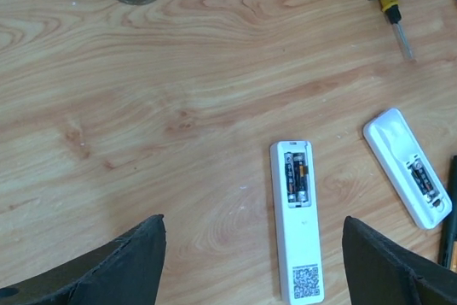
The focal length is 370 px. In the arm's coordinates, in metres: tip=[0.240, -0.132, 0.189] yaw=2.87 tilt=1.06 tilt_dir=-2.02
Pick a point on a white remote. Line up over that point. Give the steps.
White remote: pixel (291, 153)
Where the gripper would land: (188, 225)
Gap right in the image ≈ 0.088 m
Gap up in the image ≈ 0.067 m
Image right, in the arm's axes = (cos(yaw), sin(yaw)) = (cos(2.87), sin(2.87)) = (-0.963, 0.268)
Image up, in the arm's axes = (-sin(yaw), cos(yaw)) = (-0.268, -0.963)
Move = gap right × image right + gap up × image up = 0.088 × (-0.963, 0.268) + 0.067 × (-0.268, -0.963) = (-0.103, -0.041) m
Target = tip + move = (0.240, -0.132) + (-0.103, -0.041) = (0.137, -0.173) m
Distance to move = √((-0.103)² + (-0.041)²) = 0.111 m
Lined up to begin with (within 0.02 m)? 0.111 ≥ 0.02, so no
